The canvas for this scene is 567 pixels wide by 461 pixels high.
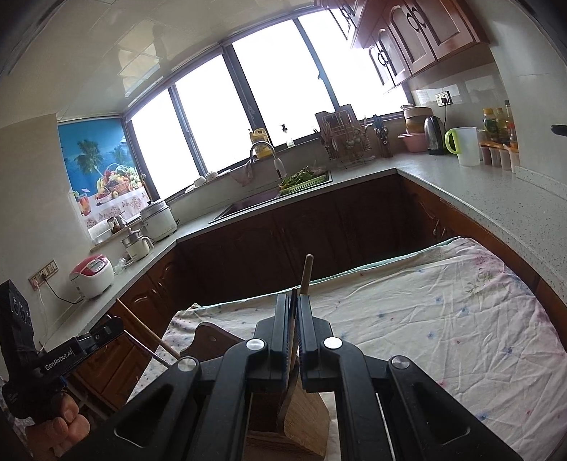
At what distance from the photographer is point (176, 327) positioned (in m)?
0.50

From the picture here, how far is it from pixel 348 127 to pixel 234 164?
1.03 metres

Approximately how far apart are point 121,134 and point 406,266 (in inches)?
104.42

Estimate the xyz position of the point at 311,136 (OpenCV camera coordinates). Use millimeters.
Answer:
(210, -736, 1619)

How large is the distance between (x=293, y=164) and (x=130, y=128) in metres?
1.91

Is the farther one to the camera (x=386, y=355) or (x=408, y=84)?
(x=408, y=84)

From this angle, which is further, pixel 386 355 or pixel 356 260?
pixel 356 260

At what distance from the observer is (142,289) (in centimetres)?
102.9

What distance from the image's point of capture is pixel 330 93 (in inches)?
59.96

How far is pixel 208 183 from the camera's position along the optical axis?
1818 millimetres

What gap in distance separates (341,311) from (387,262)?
14.7cm

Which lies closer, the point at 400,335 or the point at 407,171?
the point at 400,335

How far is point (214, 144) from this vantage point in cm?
187.6

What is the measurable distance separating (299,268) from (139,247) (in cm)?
109.4

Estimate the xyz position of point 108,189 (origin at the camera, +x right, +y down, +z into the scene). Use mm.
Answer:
(-1605, -404, 1539)

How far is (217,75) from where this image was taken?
1603 mm

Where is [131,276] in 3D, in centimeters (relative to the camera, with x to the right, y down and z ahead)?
(-86.2, 24.5, 102.1)

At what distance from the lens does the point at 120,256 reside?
1.40m

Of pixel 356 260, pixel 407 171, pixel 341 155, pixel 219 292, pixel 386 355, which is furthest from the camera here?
pixel 219 292

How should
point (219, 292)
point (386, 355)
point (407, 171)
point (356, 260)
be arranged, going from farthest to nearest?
point (219, 292)
point (356, 260)
point (407, 171)
point (386, 355)

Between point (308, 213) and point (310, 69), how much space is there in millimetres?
1288

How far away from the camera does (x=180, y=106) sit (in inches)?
68.68

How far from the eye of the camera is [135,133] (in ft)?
6.21
